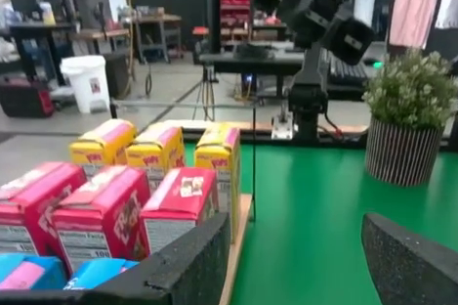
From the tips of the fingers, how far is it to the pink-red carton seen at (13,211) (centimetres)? 22.4 centimetres
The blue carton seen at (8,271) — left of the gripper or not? Yes
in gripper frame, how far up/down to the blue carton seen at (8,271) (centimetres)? Down by 5.0 centimetres
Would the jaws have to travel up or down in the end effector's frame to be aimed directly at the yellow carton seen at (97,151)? Down
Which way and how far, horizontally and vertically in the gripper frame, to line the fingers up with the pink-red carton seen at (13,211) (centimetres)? Left by 19.3 centimetres; down by 4.9 centimetres
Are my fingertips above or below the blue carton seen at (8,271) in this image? Above
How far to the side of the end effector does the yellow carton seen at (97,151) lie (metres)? Left by 0.191 metres
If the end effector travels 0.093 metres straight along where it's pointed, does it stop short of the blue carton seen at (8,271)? No
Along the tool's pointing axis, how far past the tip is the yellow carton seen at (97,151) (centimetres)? 22.0 centimetres
